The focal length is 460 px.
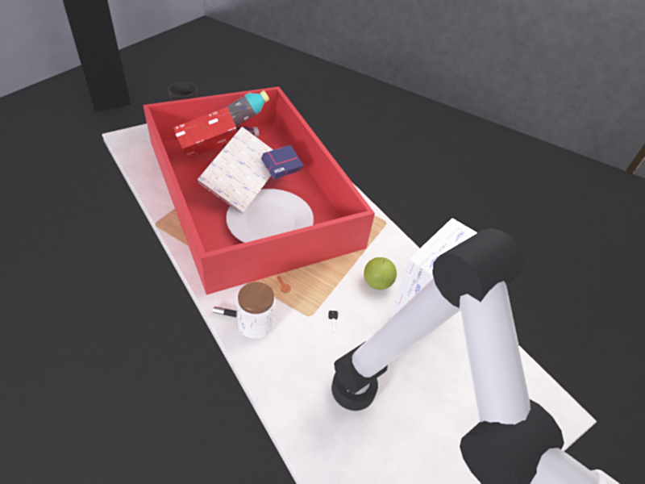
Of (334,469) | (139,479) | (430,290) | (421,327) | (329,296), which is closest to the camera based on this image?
(430,290)

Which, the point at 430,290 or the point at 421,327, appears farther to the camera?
the point at 421,327

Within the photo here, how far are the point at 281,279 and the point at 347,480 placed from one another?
1.437 ft

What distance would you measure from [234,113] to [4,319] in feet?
4.180

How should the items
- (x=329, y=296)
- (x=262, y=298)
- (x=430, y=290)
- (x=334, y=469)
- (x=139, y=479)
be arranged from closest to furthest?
1. (x=430, y=290)
2. (x=334, y=469)
3. (x=262, y=298)
4. (x=329, y=296)
5. (x=139, y=479)

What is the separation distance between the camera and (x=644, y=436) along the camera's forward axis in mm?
1708

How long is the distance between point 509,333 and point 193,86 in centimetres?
123.3

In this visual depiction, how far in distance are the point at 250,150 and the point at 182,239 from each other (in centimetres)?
29.8

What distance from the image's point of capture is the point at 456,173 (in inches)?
107.44

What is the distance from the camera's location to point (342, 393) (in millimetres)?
838

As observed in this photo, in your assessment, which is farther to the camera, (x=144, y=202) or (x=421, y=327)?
(x=144, y=202)

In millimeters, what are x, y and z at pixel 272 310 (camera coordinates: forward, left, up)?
(897, 96, -132)

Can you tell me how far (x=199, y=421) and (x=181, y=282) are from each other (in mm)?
623

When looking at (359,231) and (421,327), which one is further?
(359,231)

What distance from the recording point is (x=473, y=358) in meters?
0.459

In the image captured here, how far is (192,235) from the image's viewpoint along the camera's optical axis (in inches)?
37.56

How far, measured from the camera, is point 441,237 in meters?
0.903

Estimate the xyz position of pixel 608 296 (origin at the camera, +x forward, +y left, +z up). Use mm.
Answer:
(2171, -1345, -256)

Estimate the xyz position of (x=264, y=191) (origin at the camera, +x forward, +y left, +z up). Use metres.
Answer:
(1.226, 0.153, 0.134)

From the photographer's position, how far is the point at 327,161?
1.195 m

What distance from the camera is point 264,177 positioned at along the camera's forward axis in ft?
3.956

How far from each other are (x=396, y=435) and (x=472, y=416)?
0.507ft

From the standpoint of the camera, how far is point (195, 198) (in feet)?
3.943
